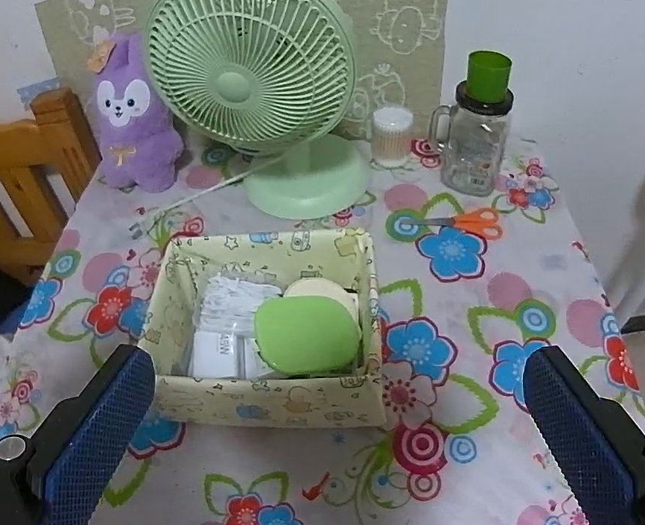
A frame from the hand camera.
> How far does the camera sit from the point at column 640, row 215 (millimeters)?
805 millimeters
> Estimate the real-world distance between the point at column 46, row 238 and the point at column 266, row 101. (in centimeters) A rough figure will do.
68 centimeters
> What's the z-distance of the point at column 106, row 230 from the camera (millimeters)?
595 millimeters
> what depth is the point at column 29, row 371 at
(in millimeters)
448 millimeters
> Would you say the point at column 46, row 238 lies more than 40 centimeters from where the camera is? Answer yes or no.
yes
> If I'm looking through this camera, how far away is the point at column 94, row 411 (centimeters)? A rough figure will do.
8 centimeters
